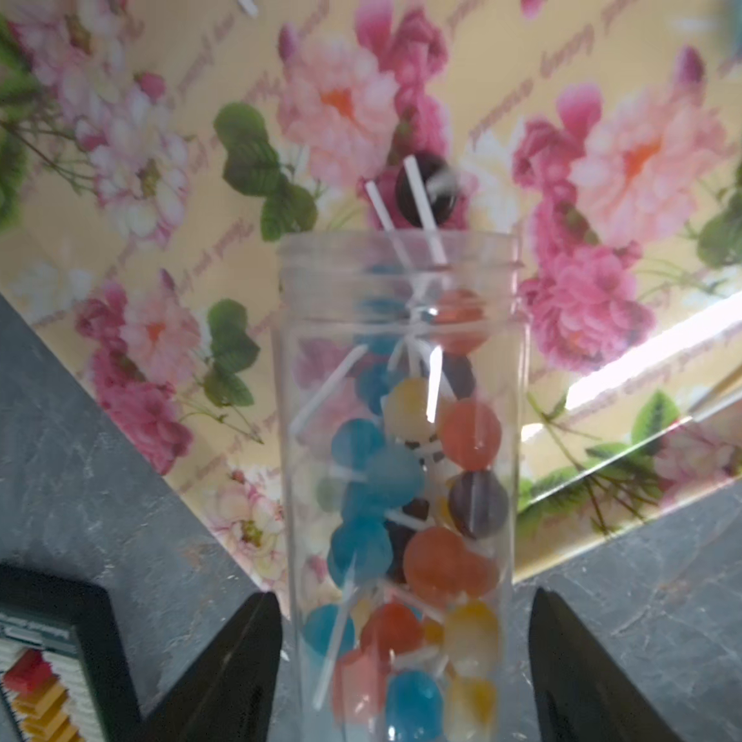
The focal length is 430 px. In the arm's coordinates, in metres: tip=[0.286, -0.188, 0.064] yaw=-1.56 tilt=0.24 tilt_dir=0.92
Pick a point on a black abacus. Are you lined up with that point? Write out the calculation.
Black abacus: pixel (41, 671)
Spot straight below the gripper: (428, 489)
Gap right in the image ≈ -0.172 m
Gap up in the image ≈ -0.102 m
Image right, in the arm's axes = (cos(yaw), sin(yaw)) = (cos(-1.56), sin(-1.56)) = (0.011, -1.000)
Image up, in the arm's axes = (-sin(yaw), cos(yaw)) = (1.000, 0.011)
Move = gap right × image right + gap up × image up = -0.172 × (0.011, -1.000) + (-0.102) × (1.000, 0.011) = (-0.104, 0.171) m
Target = tip + move = (0.286, -0.188) + (-0.104, 0.171) = (0.182, -0.017) m
Distance to move = √((-0.104)² + 0.171²) = 0.200 m
Lined up (within 0.02 m)? 0.200 ≥ 0.02, so no
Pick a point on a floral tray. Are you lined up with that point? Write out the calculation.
Floral tray: pixel (55, 220)
Spot straight below the gripper: (428, 489)
Gap right in the image ≈ -0.119 m
Gap up in the image ≈ 0.078 m
Image right, in the arm's axes = (cos(yaw), sin(yaw)) = (cos(-1.56), sin(-1.56)) = (0.011, -1.000)
Image up, in the arm's axes = (-sin(yaw), cos(yaw)) = (1.000, 0.011)
Move = gap right × image right + gap up × image up = -0.119 × (0.011, -1.000) + 0.078 × (1.000, 0.011) = (0.077, 0.120) m
Target = tip + move = (0.286, -0.188) + (0.077, 0.120) = (0.363, -0.068) m
Distance to move = √(0.077² + 0.120²) = 0.143 m
Lined up (within 0.02 m)? 0.143 ≥ 0.02, so no
